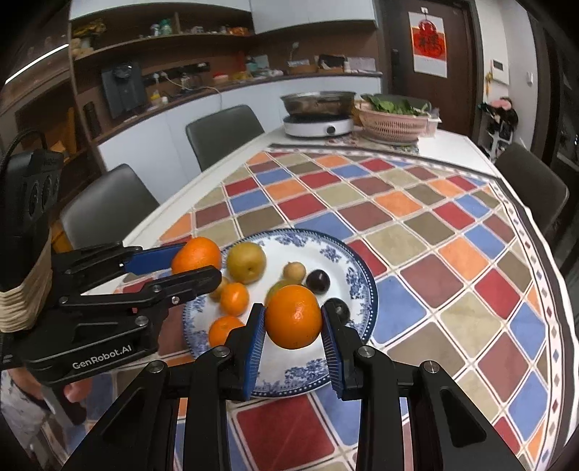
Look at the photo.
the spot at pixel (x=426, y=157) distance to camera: 19.7 inches.
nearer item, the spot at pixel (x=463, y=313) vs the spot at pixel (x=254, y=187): The spot at pixel (x=463, y=313).
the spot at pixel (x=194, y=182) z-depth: 21.0 inches.
